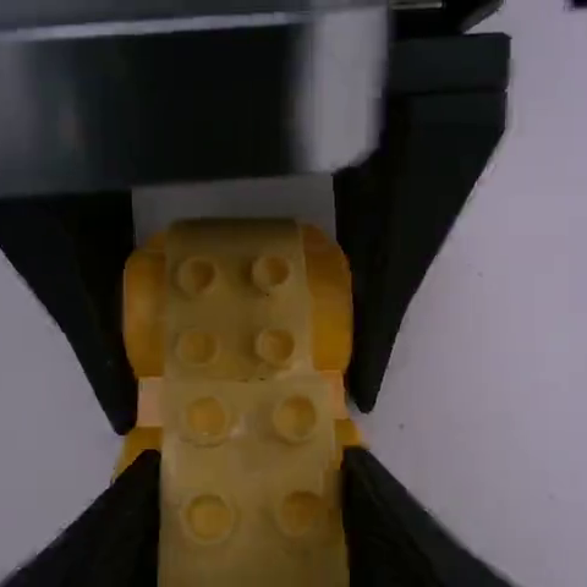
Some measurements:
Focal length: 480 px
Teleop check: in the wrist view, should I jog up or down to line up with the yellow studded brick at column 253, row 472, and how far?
Up 1.0 centimetres
